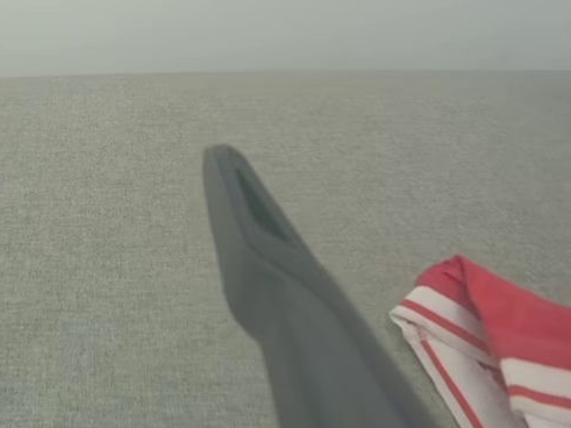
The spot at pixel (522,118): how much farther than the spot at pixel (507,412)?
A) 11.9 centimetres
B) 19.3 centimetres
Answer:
B
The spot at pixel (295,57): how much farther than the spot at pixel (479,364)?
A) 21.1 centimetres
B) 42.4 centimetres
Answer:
B
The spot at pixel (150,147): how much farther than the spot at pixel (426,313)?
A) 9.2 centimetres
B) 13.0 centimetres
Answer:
A
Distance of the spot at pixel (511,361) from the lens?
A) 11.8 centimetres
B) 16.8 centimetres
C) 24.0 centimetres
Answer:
C
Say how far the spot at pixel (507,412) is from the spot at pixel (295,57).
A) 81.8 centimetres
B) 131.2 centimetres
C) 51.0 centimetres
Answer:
C
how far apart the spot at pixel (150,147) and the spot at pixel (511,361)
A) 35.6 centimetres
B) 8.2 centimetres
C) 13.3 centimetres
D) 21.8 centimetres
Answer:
D
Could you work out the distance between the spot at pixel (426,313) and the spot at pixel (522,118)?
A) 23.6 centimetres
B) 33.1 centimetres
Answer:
A
